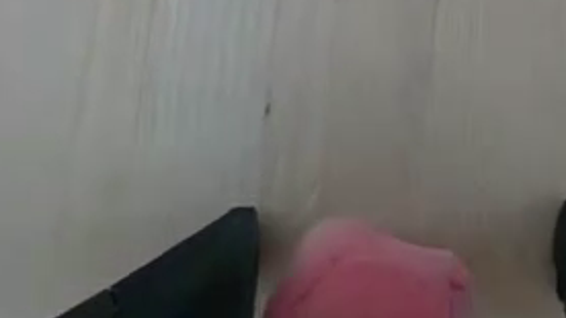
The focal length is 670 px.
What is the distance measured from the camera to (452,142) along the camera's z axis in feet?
0.30

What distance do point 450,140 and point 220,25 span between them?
3.6cm

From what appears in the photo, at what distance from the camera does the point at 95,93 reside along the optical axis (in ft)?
0.32

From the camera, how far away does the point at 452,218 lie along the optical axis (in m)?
0.09

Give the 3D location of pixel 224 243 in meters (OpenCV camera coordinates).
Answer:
(-0.007, 0.011, 0.087)

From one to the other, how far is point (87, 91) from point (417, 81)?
4.7 cm

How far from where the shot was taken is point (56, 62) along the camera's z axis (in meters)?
0.10

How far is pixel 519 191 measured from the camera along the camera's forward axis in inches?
3.59

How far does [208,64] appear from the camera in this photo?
0.10 metres

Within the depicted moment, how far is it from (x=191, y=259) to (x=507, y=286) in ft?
0.14

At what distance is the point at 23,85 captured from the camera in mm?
98

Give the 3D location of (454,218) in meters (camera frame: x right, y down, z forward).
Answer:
(0.024, 0.008, 0.093)

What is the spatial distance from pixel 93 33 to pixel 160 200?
26 mm

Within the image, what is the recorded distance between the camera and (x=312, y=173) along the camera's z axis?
0.311ft

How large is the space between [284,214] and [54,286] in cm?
3.5

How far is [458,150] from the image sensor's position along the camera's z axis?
9.2 centimetres

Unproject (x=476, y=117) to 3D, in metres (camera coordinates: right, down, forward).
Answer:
(0.027, -0.006, 0.091)
